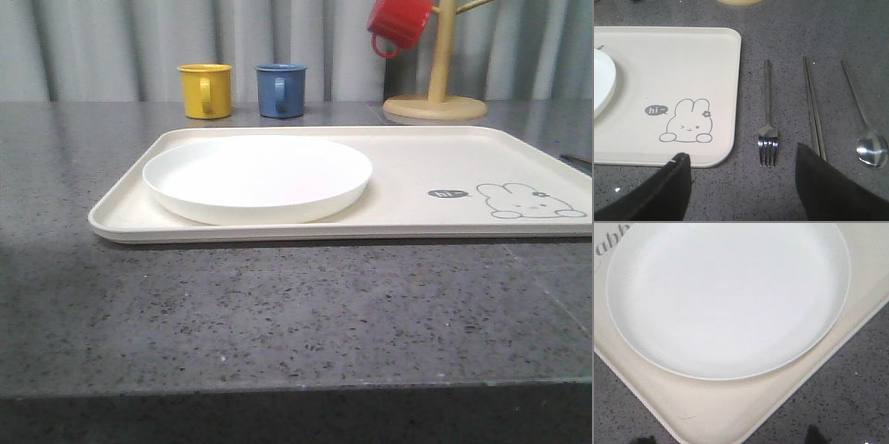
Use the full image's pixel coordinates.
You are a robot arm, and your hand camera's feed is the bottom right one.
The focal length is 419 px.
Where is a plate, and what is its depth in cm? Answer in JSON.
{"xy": [729, 280], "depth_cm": 33.7}
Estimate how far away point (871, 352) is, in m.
0.30
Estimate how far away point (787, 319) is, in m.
0.32
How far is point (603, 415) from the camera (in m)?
0.30
